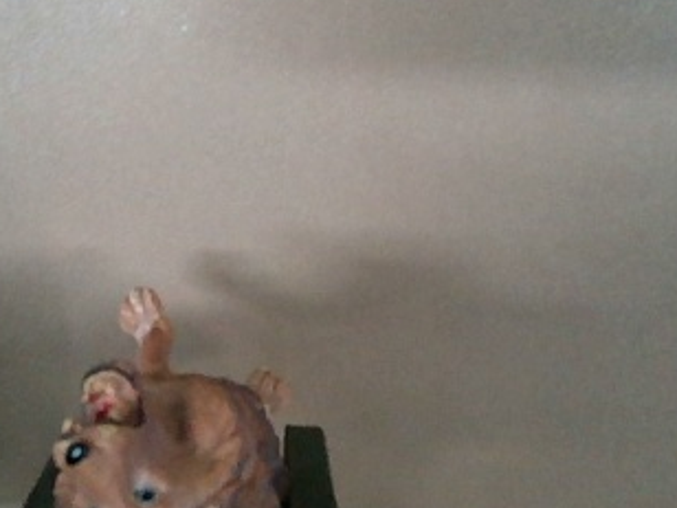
Prompt: What's the depth of the spot at (319, 223) in this frame? Roughly is fine. Tell me briefly.
Response: I'd estimate 199 mm.

Prompt: Depth order question: does the spot at (405, 84) come after the point seen at (172, 498) going away from the camera?
Response: Yes.

Prompt: How far does the camera sit from the spot at (669, 381)? Roughly is fine. Tell me briefly.
Response: I'd estimate 211 mm.

Prompt: Which is farther from the spot the photo was taken from, the spot at (324, 416) or the spot at (350, 27)? Tell me briefly.
Response: Farther: the spot at (324, 416)

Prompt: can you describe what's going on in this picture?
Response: a brown, animal-like figurine with painted eyes sits at the bottom left, with a little limb sticking up. dark gripper-like pieces show at the bottom edge near it. the rest is a plain greyish beige surface with some soft shadows.

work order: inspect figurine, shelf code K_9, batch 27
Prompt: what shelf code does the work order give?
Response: the shelf code is K_9.

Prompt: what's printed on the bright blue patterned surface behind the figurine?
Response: the surface isn't bright blue or patterned, it's a plain greyish beige with nothing printed on it.

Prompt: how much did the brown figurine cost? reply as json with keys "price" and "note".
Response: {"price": null, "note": "can't tell the price from a photo"}

